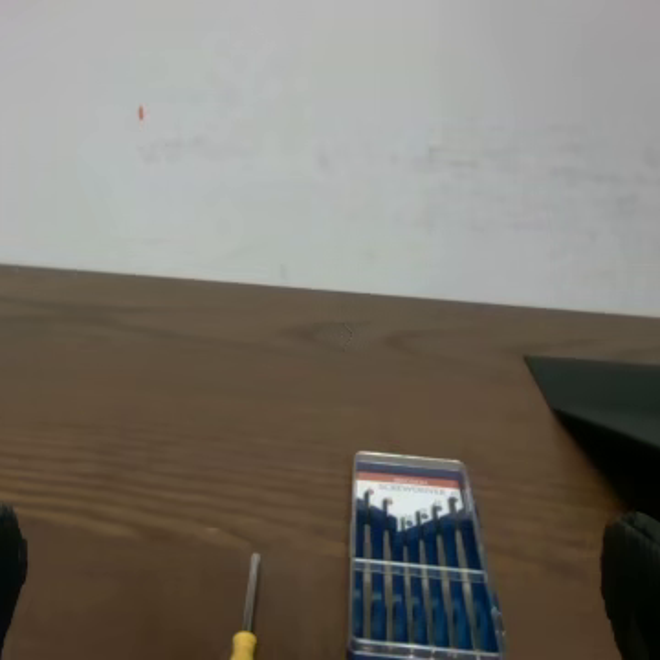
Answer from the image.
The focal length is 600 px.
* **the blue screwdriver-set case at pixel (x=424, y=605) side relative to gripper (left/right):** right
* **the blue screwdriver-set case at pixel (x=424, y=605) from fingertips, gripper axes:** right: 5.2 cm / down: 16.8 cm / forward: 12.4 cm
